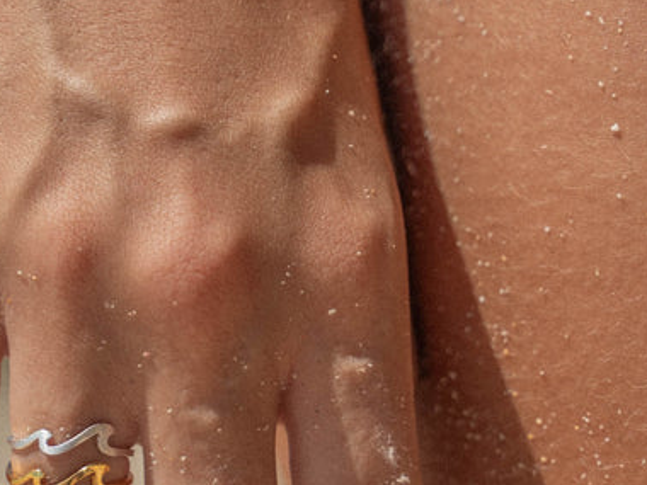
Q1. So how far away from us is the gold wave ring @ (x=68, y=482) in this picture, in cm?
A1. About 32.2 centimetres from the camera.

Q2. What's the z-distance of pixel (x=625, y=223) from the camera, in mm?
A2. Pixel (x=625, y=223) sits about 313 millimetres away.

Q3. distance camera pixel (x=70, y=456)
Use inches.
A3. Around 12.6 inches.

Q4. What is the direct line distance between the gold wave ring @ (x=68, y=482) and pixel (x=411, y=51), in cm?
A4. roughly 9.5 centimetres

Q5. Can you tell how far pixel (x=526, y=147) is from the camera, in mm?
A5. Roughly 325 millimetres from the viewpoint.

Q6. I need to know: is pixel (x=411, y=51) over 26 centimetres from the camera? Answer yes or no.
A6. yes

